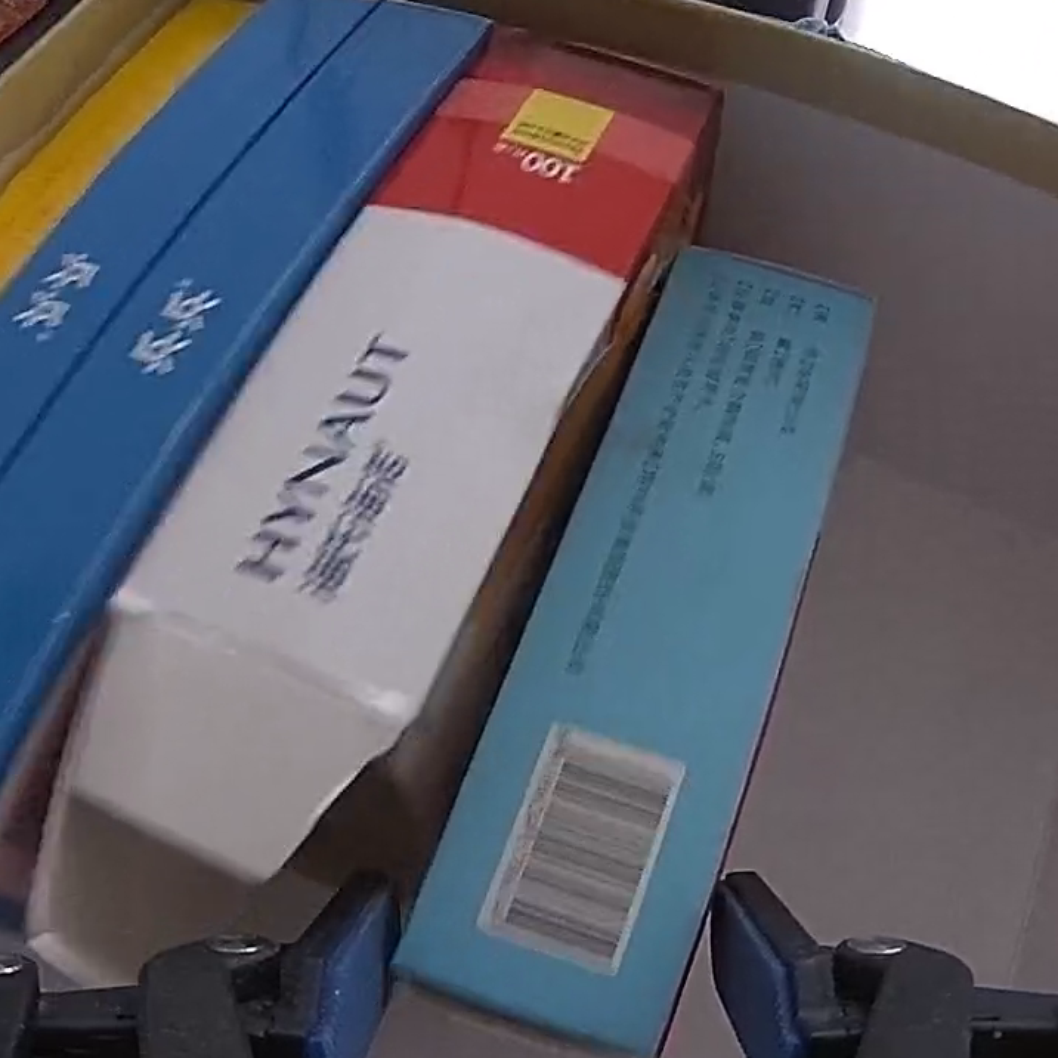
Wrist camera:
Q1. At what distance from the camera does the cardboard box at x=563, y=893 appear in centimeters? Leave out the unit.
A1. 14.9

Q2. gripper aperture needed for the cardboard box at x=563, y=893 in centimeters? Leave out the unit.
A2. 3.7

